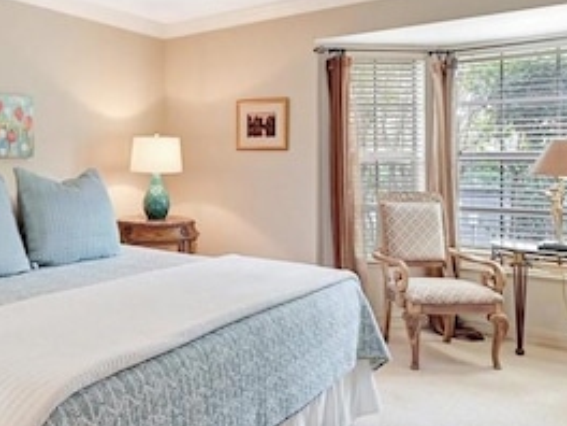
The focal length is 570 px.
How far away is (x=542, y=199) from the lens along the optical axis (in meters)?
4.85

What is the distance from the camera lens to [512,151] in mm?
4883

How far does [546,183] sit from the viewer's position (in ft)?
15.8

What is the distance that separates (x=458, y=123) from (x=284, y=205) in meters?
1.52

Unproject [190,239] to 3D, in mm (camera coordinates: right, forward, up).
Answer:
(-768, 4553, -211)

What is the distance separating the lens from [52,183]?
3.09m

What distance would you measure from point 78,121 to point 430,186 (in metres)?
2.83

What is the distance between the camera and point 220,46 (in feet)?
15.7

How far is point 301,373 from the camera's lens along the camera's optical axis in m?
2.49

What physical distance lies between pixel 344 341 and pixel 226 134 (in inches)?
95.9

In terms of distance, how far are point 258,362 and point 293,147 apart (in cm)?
266

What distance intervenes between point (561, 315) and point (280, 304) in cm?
300

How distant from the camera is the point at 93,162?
4.28 metres

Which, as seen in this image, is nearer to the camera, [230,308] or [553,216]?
[230,308]

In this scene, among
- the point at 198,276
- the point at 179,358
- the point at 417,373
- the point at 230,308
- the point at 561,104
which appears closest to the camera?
the point at 179,358

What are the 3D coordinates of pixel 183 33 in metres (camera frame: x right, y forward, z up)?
(-0.89, 4.87, 1.59)

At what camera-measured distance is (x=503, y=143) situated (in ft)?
16.1

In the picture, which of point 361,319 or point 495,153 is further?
point 495,153

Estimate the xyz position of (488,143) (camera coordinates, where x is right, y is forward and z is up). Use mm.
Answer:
(1495, 4939, 569)

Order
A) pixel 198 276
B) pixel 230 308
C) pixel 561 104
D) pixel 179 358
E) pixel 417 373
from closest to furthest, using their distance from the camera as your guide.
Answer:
1. pixel 179 358
2. pixel 230 308
3. pixel 198 276
4. pixel 417 373
5. pixel 561 104

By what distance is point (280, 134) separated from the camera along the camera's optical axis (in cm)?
464

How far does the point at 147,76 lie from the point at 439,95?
2.37 metres

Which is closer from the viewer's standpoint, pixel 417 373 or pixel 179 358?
pixel 179 358
